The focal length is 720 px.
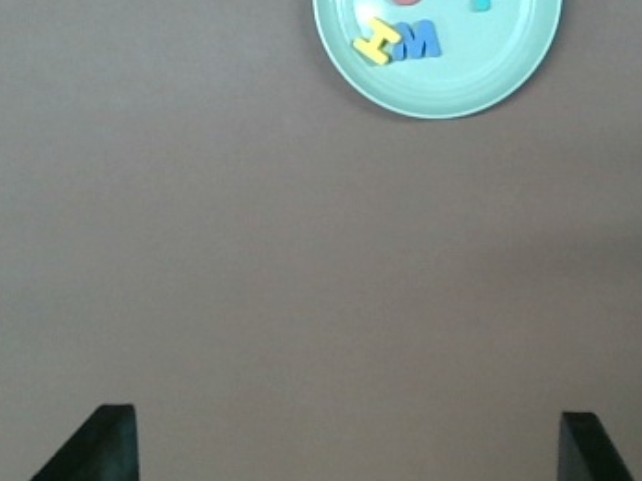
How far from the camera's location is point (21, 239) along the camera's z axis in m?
0.674

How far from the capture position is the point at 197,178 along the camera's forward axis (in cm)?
64.1

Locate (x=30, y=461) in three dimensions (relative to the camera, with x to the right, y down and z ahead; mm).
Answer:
(-270, 206, 722)

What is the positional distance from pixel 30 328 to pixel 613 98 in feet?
1.834

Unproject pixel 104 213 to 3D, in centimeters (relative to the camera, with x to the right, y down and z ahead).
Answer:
(-19.1, -2.5, 65.9)

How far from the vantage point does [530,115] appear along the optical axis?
58.9 cm

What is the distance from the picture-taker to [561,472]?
0.146 metres

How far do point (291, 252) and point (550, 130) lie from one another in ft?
0.817

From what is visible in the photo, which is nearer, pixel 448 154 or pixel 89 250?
pixel 448 154

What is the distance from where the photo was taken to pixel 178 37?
24.21 inches

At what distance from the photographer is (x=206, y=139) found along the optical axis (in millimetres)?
632

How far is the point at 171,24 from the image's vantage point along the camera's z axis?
613 mm

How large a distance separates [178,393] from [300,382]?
114mm

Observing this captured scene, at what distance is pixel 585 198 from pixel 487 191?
0.085 m

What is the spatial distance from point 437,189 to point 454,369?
16.4 cm

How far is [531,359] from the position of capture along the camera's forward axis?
25.07 inches

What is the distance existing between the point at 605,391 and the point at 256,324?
32.0 cm

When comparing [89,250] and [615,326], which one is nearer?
[615,326]

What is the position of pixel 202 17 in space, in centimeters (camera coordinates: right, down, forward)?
(-10.0, -19.0, 60.8)

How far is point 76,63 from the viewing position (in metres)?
0.632
